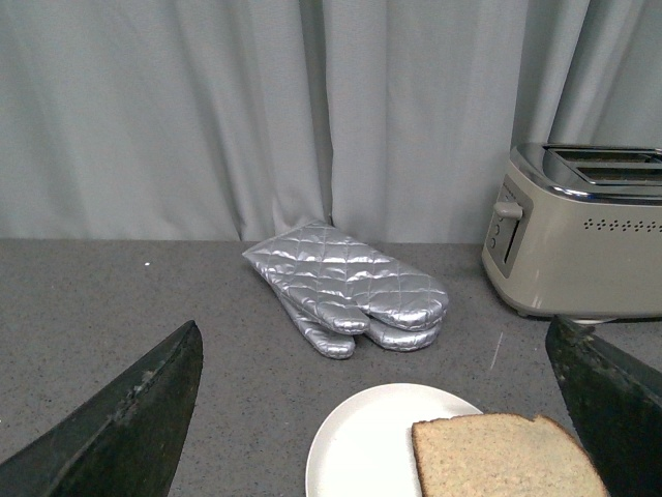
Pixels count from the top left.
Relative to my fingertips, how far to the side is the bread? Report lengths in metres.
right: 0.121

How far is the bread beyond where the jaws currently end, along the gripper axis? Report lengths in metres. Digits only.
0.142

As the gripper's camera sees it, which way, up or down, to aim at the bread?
down

